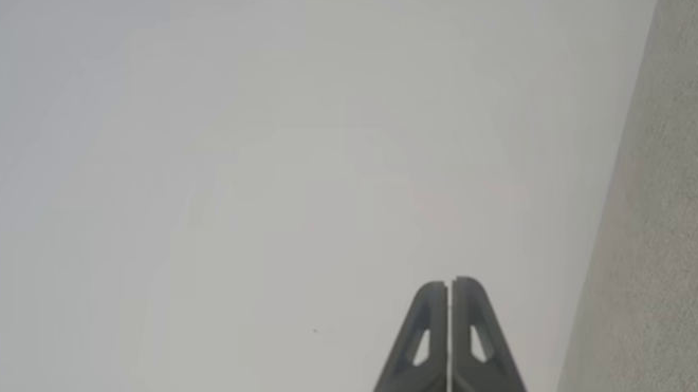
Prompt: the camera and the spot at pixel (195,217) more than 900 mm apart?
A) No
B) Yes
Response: A)

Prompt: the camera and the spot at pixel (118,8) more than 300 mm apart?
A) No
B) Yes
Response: B)

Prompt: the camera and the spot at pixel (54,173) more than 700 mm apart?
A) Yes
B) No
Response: B)

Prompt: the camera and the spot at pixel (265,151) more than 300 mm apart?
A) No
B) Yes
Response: B)

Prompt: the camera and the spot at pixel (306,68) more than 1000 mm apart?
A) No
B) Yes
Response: A)

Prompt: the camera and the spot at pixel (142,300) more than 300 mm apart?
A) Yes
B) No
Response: A)

